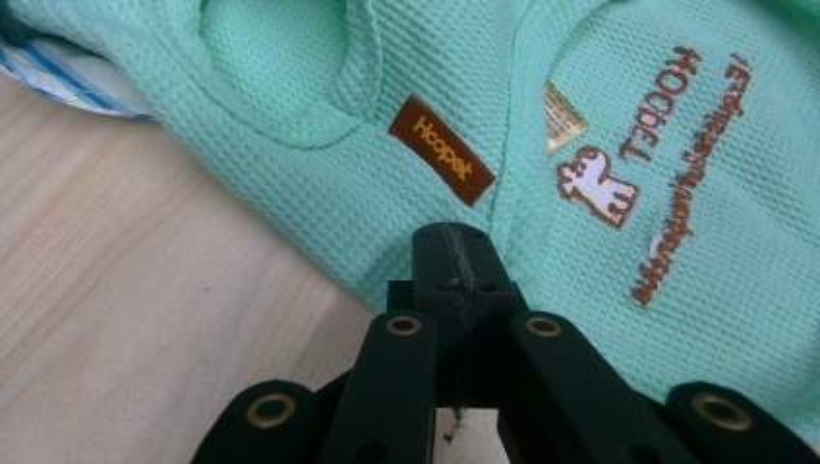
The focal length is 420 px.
<question>Can you work out the 3D position of the brown label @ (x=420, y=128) relative to the camera? Please use x forward, y right, z up and give the numbers in meters.</question>
<answer>(0.098, 0.002, 0.024)</answer>
